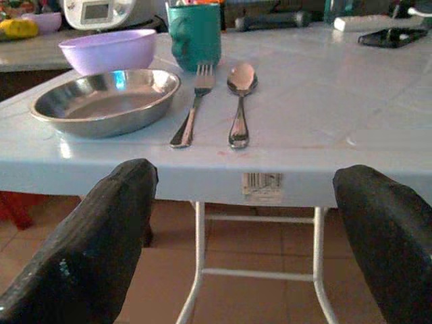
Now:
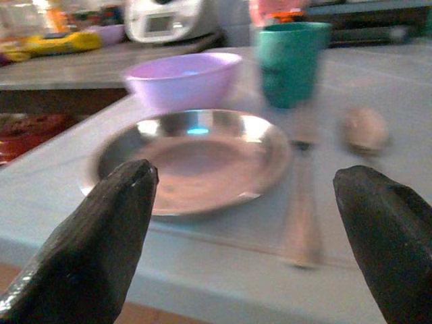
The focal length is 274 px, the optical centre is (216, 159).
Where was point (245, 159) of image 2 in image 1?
[154, 100]
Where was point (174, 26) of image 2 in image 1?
[111, 13]
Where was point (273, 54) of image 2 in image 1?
[178, 27]
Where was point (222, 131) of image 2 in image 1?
[140, 85]
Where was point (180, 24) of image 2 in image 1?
[117, 11]
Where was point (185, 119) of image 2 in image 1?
[111, 77]
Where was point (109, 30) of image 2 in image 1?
[45, 17]
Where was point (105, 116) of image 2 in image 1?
[45, 86]
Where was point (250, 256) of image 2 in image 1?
[144, 141]
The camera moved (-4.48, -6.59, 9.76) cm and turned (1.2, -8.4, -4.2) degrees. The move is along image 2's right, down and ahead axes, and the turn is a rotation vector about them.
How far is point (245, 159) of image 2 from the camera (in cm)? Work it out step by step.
In image 1: (154, 100)
Lens distortion: small
Corrected for the turn = (154, 100) rotated by (-1.2, 8.4, 4.2) degrees = (199, 104)
Disparity in y = 104 - 159 = -55 px
Pixels from centre = 104 - 159 = -55 px
Depth = (focal length * move down - pixels from centre * move ahead) / disparity = (274 * (-6.59) - (-55) * 9.76) / (-55) = (-1805.66 - (-536.8)) / (-55) = -1268.86 / (-55) = 23.1 cm
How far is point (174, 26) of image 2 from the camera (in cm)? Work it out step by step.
In image 1: (111, 13)
Lens distortion: small
Corrected for the turn = (111, 13) rotated by (-1.2, 8.4, 4.2) degrees = (166, 21)
Disparity in x = 166 - 174 = -8 px, too small to triangulate
Estimated depth ~ 86.5 cm
